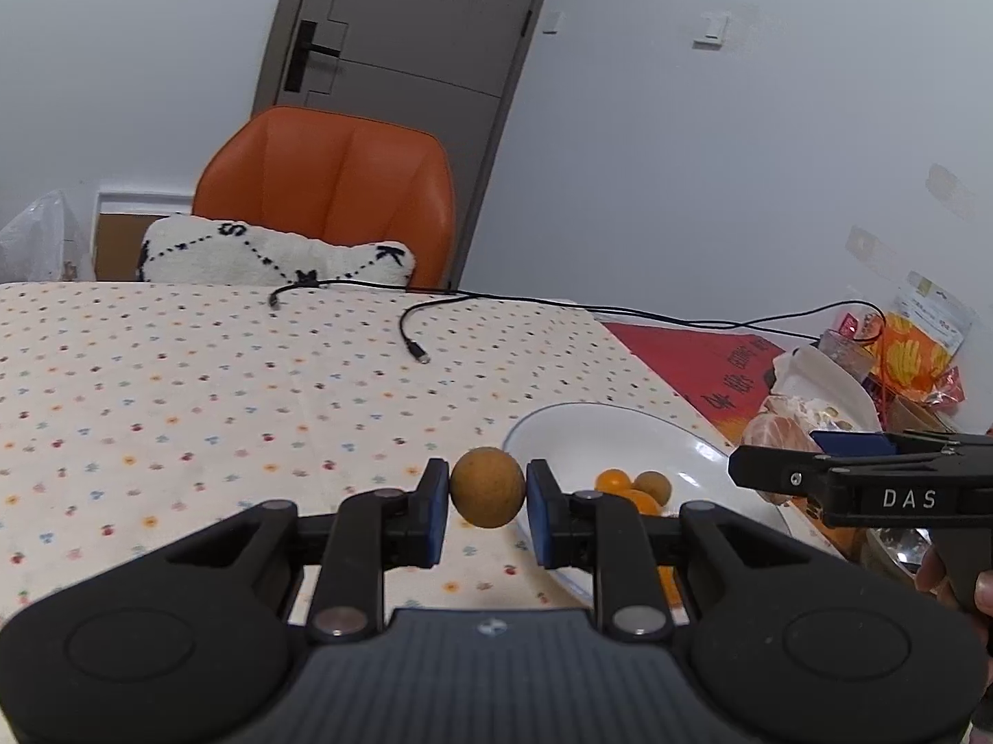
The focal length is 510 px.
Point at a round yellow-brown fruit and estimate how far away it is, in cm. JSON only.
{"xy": [485, 481], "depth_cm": 14.4}
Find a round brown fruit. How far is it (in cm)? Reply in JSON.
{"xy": [649, 481], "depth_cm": 30.8}
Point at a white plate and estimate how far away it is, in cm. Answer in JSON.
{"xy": [581, 438], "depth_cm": 34.9}
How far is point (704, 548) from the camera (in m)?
0.08
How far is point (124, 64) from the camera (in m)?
1.03
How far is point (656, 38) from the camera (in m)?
1.10
